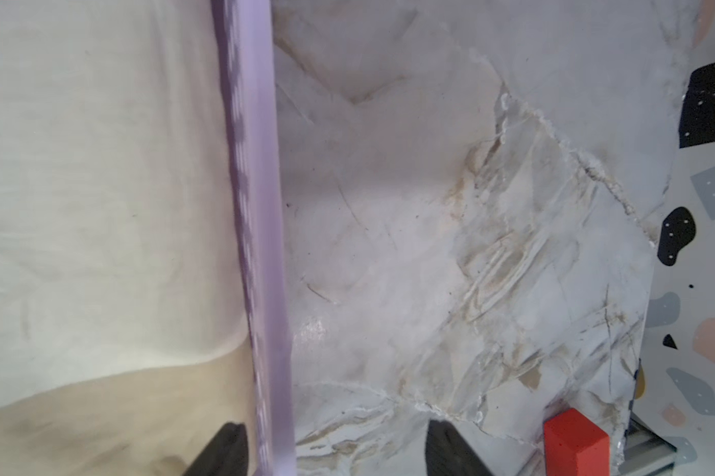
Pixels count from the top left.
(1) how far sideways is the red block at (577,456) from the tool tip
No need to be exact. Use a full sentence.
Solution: Lining my fingers up with the red block at (577,456) takes a sideways move of 16 cm right.
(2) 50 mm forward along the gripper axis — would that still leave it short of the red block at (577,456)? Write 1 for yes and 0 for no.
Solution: 1
